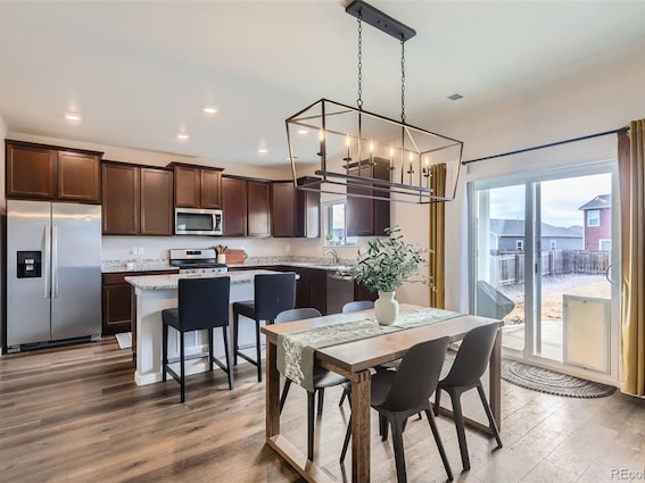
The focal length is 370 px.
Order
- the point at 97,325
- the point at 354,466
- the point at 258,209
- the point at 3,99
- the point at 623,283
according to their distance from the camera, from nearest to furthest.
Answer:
the point at 354,466, the point at 623,283, the point at 3,99, the point at 97,325, the point at 258,209

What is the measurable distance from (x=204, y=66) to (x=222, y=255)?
3.76m

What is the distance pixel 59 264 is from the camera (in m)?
4.38

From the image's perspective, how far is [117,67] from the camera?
9.61 ft

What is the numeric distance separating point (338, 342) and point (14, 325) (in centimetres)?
416

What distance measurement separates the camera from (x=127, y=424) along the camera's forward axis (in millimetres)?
2524

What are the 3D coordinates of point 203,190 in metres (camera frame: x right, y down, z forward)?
(-1.88, -0.81, 5.77)

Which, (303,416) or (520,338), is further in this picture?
(520,338)

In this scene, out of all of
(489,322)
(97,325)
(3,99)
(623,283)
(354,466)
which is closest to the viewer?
(354,466)

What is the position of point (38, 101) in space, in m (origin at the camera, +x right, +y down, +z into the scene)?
(-2.82, -1.39, 3.62)

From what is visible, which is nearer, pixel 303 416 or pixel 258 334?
pixel 303 416

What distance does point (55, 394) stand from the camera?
117 inches

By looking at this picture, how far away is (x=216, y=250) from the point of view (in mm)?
6235

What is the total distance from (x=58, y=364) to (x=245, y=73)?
3417 mm

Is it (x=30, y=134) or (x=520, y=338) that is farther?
(x=30, y=134)

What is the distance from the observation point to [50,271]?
4.31 m

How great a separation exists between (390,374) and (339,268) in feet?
9.28

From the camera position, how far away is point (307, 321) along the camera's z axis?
2.54m

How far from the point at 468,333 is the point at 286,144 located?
401cm

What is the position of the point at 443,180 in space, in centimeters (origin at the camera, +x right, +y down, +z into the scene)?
(136, -70, 417)

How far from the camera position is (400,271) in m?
2.37

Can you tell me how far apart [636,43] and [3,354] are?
6.49 metres

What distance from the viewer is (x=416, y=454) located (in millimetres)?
2190
